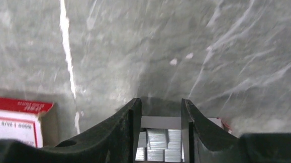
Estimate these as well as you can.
Measured at the fingertips, my distance to the small open cardboard tray located at (x=161, y=122) is 1.4 cm.
Centering the tool tip on the staples located at (x=162, y=139) calls for a sideways translation of 0.1 cm to the right.
